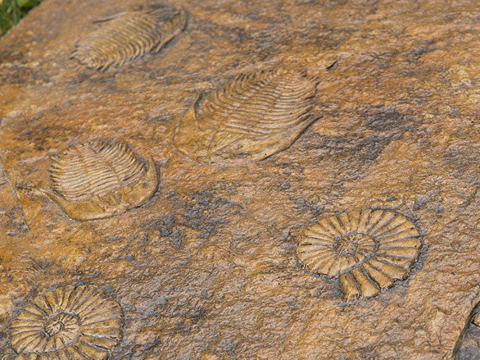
How far do you reckon the segmented trilobite shell seen at (x=247, y=117) is from point (x=296, y=223)? Give it in inches. Answer in a sentence.
=> I get 4.0 in.
I need the actual distance from the spiral ammonite imprint seen at (x=361, y=250) to point (x=55, y=245), not the on-screen one. Give it in inches. Answer in a sentence.
=> That's roughly 6.6 in.
Please determine how far apart point (x=411, y=310) and point (x=109, y=186) are. Give it in inches. Tell me briefly.
=> Around 7.9 in, point to point.
What's the distance to the spiral ammonite imprint seen at (x=361, y=250) from the camera position? Give it in inches. Answer in a sentence.
=> I'd say 27.1 in.
How much distance separates the camera from the segmented trilobite shell seen at (x=247, y=117)? Give it in inches. Tell me briefly.
=> Roughly 31.0 in from the viewpoint.
Where along the depth axis is point (x=55, y=245), counting from the camera? Give it in inches. Answer in a sentence.
=> The camera is 28.8 in from point (x=55, y=245).
